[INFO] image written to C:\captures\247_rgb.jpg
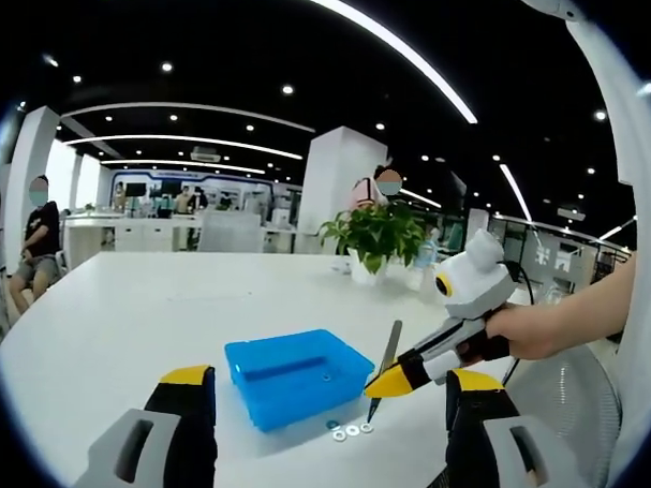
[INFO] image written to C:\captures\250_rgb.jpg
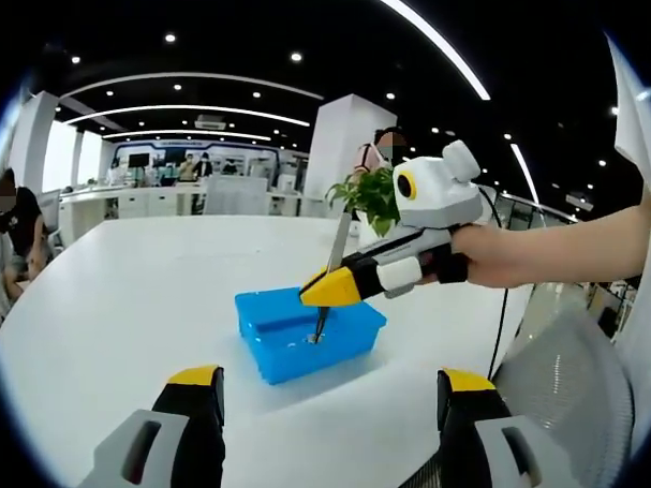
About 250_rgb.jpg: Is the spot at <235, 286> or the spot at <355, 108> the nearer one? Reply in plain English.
Closer: the spot at <235, 286>
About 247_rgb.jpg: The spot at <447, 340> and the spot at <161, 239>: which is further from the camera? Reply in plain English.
The spot at <161, 239> sits farther back.
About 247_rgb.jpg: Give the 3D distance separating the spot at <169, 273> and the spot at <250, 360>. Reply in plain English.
My estimate is 556 mm.
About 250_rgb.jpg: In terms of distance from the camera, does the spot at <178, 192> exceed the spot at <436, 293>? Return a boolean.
true
